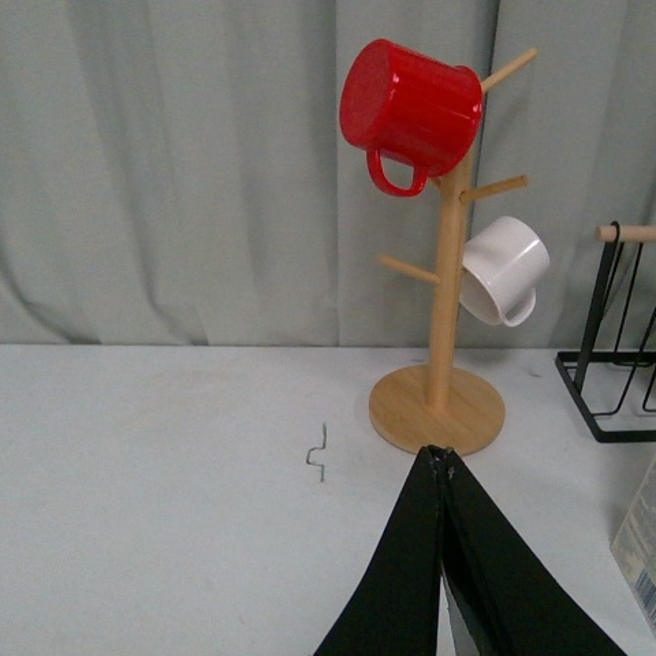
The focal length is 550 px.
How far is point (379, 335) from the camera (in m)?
0.60
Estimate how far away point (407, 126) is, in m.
0.33
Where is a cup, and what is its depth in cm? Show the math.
Position in the image: (412, 108)
Edge pixels: (382, 190), (427, 58)
Size in the image = √((427 − 382)² + (190 − 58)²) = 139 px
Real size ≈ 8.2 cm
Depth = focal length × real size / size in the image = 550 × 8.2 / 139 = 32.4 cm
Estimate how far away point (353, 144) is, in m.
0.35
